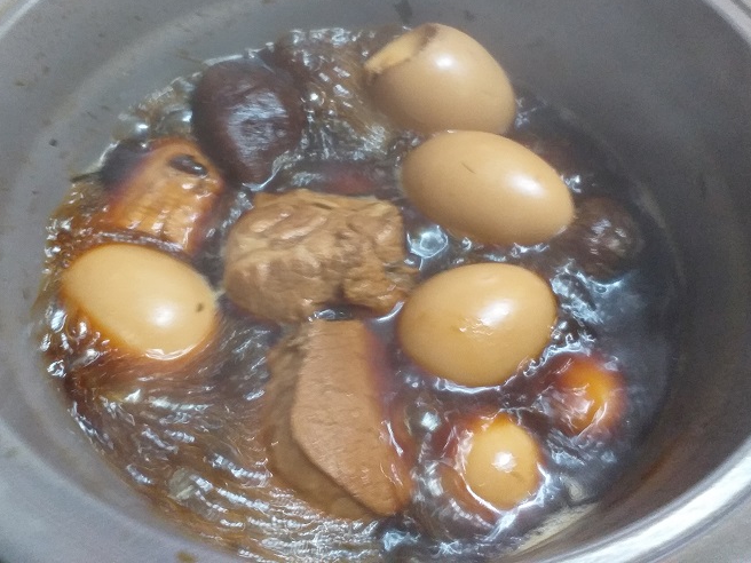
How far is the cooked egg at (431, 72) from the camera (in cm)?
23.9
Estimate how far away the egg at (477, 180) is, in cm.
22.1
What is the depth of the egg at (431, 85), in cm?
23.9
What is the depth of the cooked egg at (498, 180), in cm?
22.1
